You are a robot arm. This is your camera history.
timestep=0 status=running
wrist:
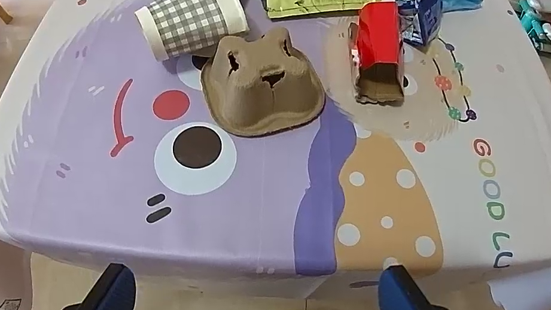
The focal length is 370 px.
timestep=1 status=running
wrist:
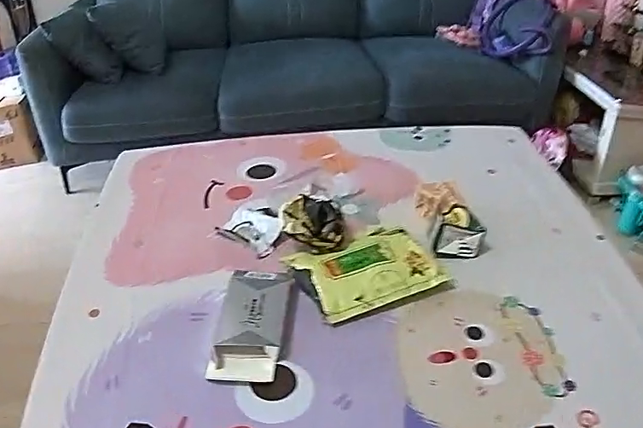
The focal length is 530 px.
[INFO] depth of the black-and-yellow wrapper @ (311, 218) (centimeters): 58
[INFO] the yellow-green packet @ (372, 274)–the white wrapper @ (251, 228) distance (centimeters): 18
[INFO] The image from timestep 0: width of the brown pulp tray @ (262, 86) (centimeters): 10
